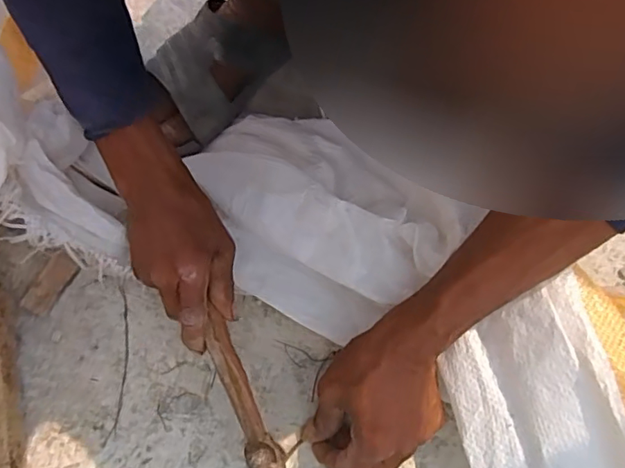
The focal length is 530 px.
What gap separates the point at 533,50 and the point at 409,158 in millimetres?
95

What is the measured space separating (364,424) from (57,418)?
0.864 ft

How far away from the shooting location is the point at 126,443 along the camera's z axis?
44.0cm

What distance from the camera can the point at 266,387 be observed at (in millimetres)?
460

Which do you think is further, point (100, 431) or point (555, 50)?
point (100, 431)

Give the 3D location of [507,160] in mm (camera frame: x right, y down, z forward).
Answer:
(115, -43, 312)

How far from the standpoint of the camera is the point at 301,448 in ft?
1.449

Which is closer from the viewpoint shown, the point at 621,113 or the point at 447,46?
the point at 621,113

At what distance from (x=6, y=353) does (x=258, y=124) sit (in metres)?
0.306

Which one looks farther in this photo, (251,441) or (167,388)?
(167,388)

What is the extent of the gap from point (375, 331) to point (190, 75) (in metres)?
0.330

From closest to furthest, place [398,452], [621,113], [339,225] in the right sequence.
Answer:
1. [621,113]
2. [398,452]
3. [339,225]

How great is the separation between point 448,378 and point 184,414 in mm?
221

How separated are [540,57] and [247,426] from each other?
0.316 metres

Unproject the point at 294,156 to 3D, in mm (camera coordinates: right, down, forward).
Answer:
(-17, -71, 486)

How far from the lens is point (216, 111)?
1.803 ft

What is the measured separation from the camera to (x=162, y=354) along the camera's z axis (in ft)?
1.554

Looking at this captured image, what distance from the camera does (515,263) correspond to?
1.154 feet

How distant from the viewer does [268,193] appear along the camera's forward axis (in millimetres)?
466

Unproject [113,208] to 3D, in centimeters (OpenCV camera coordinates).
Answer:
(-18.6, -2.4, 49.5)

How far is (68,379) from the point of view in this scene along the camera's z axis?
463mm

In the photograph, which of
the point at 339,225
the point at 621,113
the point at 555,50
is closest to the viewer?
the point at 621,113

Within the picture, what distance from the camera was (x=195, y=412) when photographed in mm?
450
